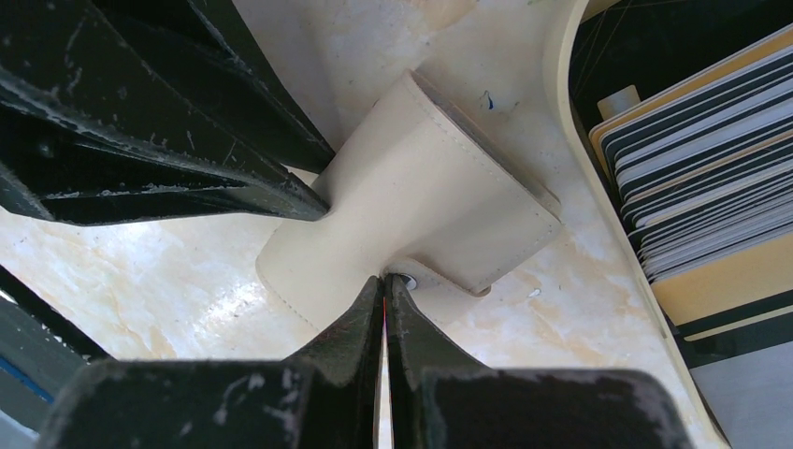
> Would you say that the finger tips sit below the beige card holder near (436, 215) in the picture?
yes
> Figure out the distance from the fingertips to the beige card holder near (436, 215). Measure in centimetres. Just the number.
3.3
